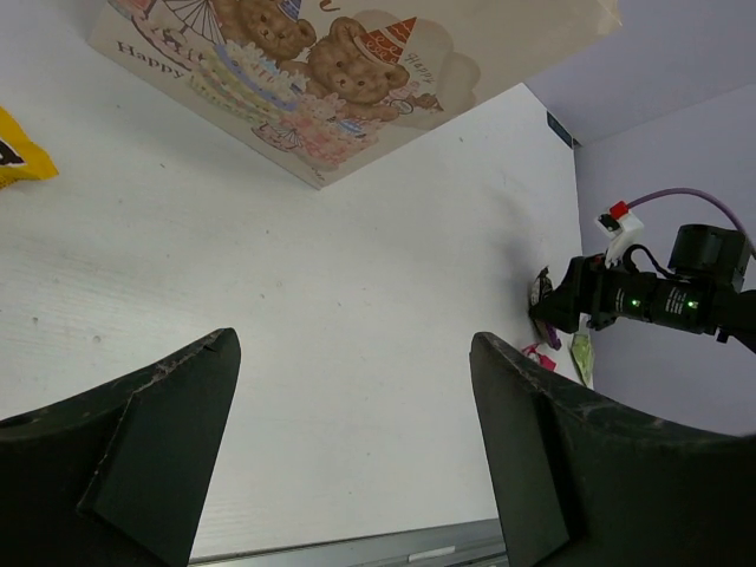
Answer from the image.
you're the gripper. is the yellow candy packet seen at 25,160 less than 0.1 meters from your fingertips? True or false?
false
